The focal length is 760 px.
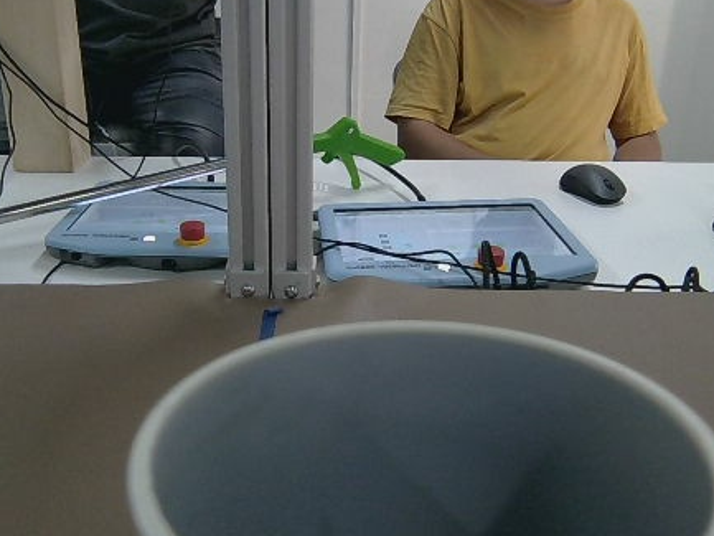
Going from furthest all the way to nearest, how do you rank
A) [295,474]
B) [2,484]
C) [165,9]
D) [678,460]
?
[165,9] → [2,484] → [295,474] → [678,460]

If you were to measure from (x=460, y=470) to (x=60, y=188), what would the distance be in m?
1.072

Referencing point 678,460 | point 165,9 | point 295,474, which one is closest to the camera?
point 678,460

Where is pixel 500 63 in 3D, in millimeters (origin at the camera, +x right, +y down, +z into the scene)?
(284, -406, 1493)

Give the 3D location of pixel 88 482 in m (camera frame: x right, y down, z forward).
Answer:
(-0.139, 0.111, 0.401)

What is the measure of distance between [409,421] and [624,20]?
1.625 m

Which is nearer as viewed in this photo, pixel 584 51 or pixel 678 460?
pixel 678 460

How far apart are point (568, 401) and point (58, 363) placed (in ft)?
1.426

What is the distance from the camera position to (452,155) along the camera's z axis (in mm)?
1491

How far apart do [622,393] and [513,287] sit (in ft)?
1.921

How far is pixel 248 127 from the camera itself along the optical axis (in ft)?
1.714

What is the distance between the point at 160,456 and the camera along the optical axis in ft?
0.371

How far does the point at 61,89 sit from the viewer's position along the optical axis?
1.133m

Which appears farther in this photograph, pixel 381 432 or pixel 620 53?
pixel 620 53

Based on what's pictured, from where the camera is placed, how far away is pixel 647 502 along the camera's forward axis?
12.5 centimetres

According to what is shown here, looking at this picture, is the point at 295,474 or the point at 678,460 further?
the point at 295,474

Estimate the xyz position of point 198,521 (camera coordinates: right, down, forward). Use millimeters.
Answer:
(-25, 40, 123)

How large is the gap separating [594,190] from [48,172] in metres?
0.827

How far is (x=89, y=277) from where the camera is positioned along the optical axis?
84.0cm

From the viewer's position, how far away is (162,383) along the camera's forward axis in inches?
19.06

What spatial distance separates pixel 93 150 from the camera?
1.262 metres

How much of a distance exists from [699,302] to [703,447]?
0.534 m

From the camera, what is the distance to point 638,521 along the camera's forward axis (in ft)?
0.415
